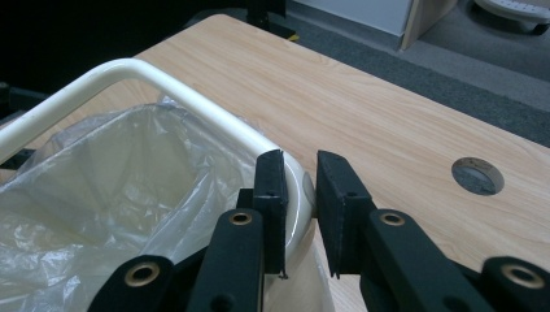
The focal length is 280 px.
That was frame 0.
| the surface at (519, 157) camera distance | 309 millimeters |
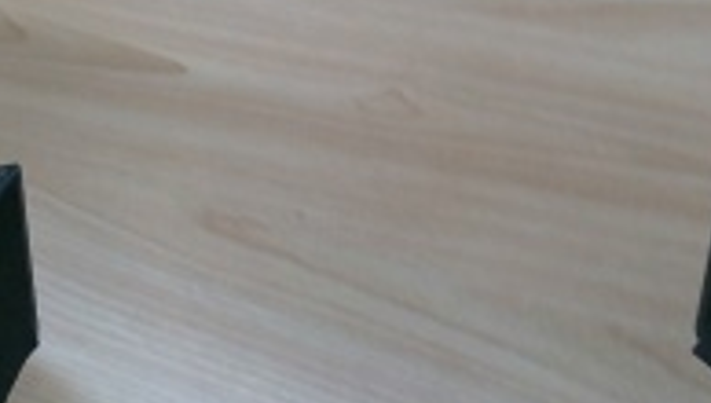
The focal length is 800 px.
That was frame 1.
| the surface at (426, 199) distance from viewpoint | 233 millimeters |
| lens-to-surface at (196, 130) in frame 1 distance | 256 millimeters |
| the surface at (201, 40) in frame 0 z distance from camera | 523 millimeters |
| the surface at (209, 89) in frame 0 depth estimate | 433 millimeters |
